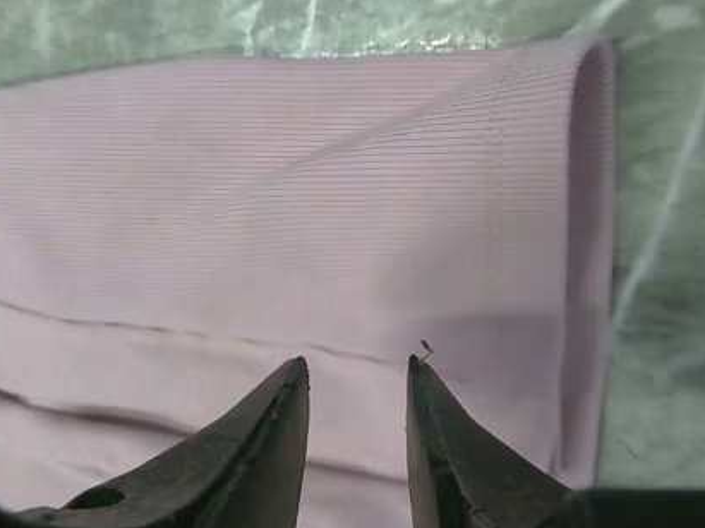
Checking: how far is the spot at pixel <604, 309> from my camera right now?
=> 16.6 centimetres
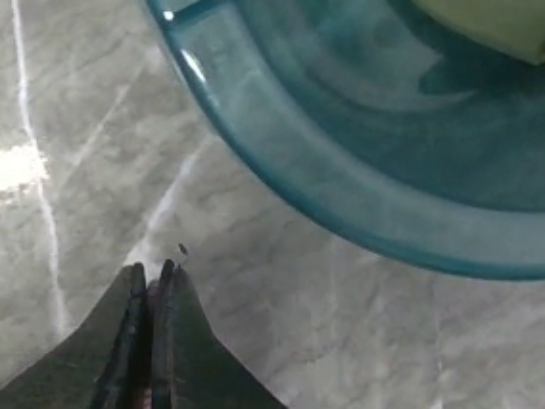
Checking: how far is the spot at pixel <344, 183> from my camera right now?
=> 15.4 centimetres
